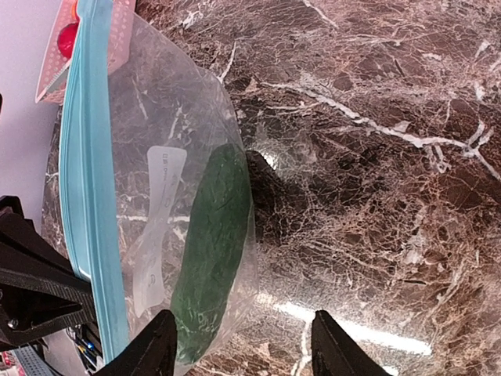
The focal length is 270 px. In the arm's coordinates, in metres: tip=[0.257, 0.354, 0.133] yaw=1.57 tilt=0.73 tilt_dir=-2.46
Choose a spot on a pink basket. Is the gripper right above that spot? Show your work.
Pink basket: pixel (51, 86)
Going straight down, the gripper lands at: (320, 267)
Error right in the picture: about -0.373 m
Error up in the picture: about 0.238 m
Picture right, in the arm's axes = (cos(yaw), sin(yaw)) = (cos(1.57), sin(1.57)) = (0.001, 1.000)
Picture up, in the arm's axes = (-sin(yaw), cos(yaw)) = (-1.000, 0.001)
Move = error right * picture right + error up * picture up = -0.373 * (0.001, 1.000) + 0.238 * (-1.000, 0.001) = (-0.238, -0.373) m
Target = tip + move = (0.257, 0.354) + (-0.238, -0.373) = (0.019, -0.019) m
Length of the move = sqrt((-0.238)^2 + (-0.373)^2) = 0.442 m
Lined up (within 0.02 m)? 0.442 >= 0.02, so no
